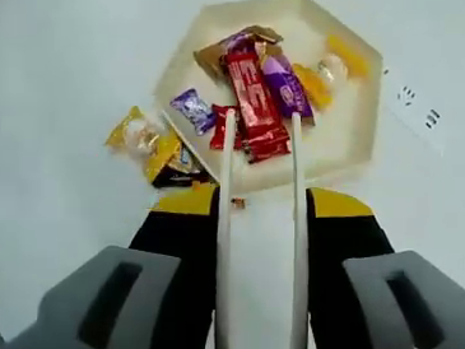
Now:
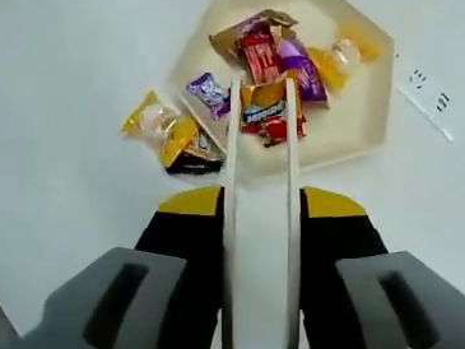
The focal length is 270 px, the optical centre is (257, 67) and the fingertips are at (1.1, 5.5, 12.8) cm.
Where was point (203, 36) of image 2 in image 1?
[187, 52]
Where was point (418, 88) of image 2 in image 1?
[407, 105]
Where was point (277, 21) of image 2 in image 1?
[262, 37]
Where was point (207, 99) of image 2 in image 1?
[190, 116]
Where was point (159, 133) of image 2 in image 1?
[143, 147]
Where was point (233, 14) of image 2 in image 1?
[218, 30]
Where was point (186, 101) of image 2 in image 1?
[169, 116]
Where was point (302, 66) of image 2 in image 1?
[286, 83]
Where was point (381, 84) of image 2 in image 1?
[369, 101]
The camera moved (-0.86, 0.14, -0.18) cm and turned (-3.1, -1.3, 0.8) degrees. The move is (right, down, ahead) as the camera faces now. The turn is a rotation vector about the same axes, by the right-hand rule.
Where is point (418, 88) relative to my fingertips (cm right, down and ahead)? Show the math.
Match in image 1: (407, 105)
Lens distortion: too large to triangulate
Depth ~ 26.2 cm
Right of the camera ~ 18.0 cm
Down from the camera ~ 2.3 cm
From the fingertips = (right, down, depth) - fingertips = (18.0, 2.3, 26.2) - (1.1, 5.5, 12.8) = (16.9, -3.2, 13.4) cm
Between the fingers? no
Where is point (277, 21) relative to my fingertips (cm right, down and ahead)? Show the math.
Match in image 1: (262, 37)
Lens distortion: small
Without the rotation = (262, 37) rotated by (3.1, 1.3, -0.8) degrees = (268, 22)
Parallax in x = 268 - 277 = -9 px, too small to triangulate
Depth ~ 26.5 cm
Right of the camera ~ 2.0 cm
Down from the camera ~ -4.7 cm
From the fingertips = (right, down, depth) - fingertips = (2.0, -4.7, 26.5) - (1.1, 5.5, 12.8) = (0.9, -10.2, 13.7) cm
Between the fingers? no
